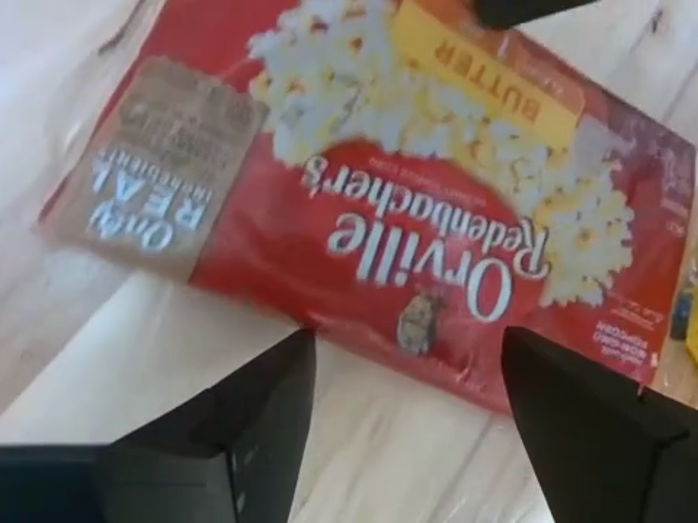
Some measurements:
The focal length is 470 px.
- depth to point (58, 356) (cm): 10.4
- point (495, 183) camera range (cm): 11.8
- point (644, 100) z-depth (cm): 17.0
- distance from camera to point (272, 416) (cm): 7.2
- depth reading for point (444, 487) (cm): 13.0
